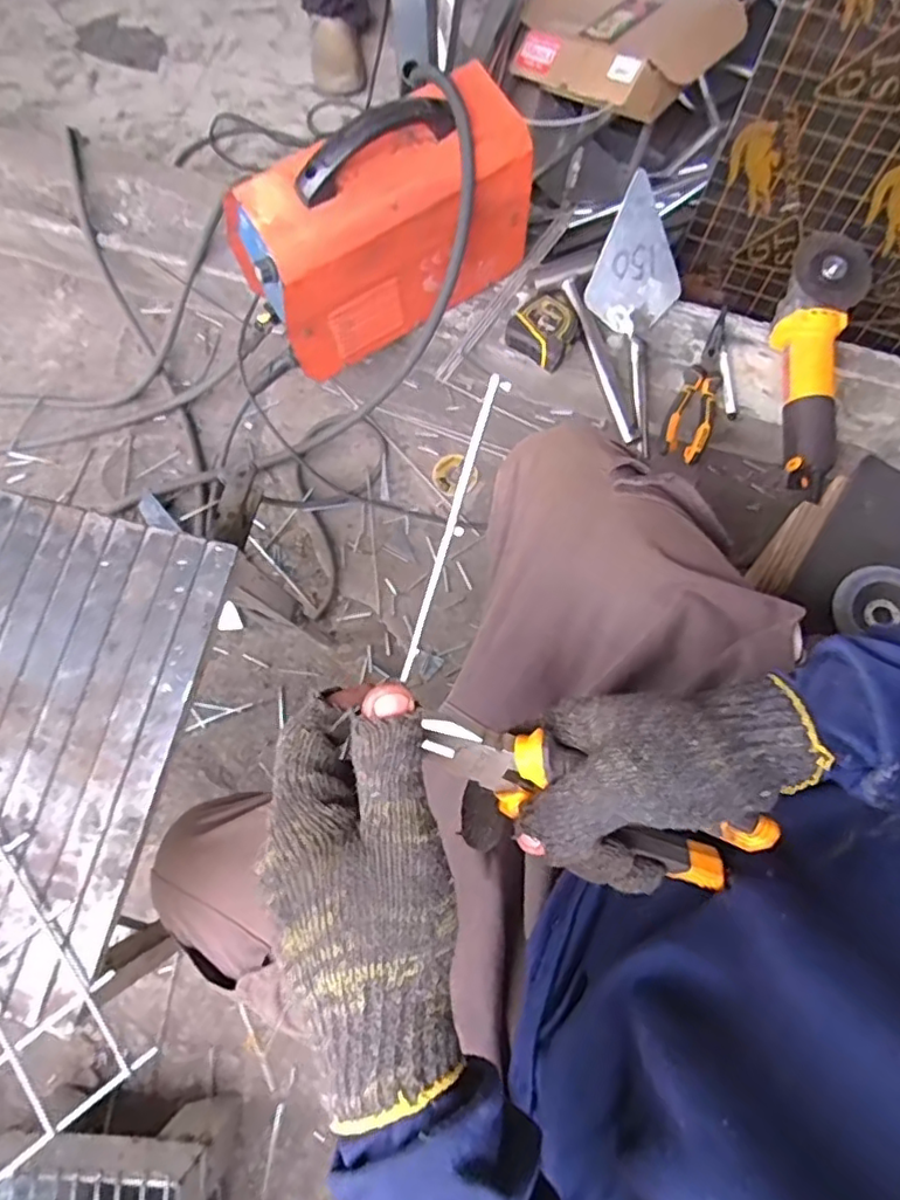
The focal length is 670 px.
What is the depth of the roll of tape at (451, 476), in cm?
95.4
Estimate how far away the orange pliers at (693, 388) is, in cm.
84.2
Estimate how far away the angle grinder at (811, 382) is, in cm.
81.2
